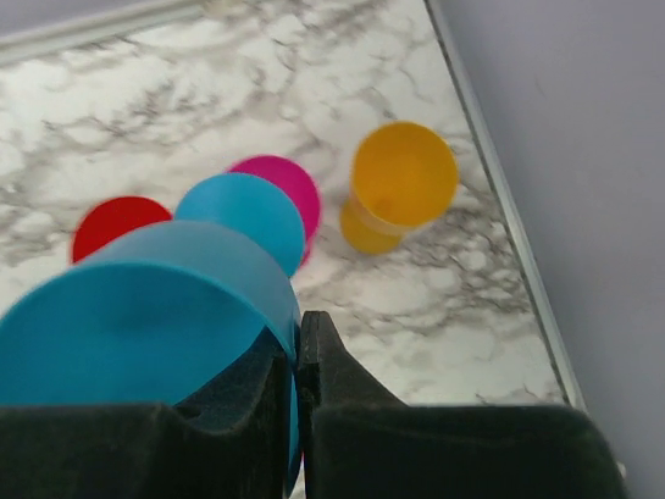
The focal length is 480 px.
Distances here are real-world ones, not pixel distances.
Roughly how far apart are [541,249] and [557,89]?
174 millimetres

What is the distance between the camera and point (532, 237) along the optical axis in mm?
545

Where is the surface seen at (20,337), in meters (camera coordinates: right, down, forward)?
(-0.081, 0.023, 0.121)

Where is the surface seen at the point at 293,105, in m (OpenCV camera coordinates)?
(-0.045, -0.163, 0.548)

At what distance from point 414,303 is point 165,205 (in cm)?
29.1

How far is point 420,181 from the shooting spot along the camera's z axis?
378 millimetres

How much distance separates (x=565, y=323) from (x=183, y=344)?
477 millimetres

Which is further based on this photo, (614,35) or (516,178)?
(516,178)

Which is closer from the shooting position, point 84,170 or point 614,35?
point 614,35

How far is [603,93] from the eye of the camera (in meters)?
0.40

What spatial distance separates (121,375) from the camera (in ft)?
0.51

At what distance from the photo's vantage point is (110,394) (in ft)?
0.49

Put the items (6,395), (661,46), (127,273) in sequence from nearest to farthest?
(6,395)
(127,273)
(661,46)

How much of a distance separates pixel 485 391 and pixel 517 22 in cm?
38.0

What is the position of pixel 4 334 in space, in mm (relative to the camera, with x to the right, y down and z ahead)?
(-82, 21, 116)

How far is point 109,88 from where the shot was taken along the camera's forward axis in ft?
1.76

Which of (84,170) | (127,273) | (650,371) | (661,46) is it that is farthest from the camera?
(84,170)

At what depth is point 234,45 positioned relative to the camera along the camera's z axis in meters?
0.56

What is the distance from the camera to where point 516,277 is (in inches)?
21.02

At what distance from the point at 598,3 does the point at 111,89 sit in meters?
0.48

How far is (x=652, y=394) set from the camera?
1.418 feet

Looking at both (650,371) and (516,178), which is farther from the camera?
(516,178)

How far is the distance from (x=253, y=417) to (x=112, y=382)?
0.340ft
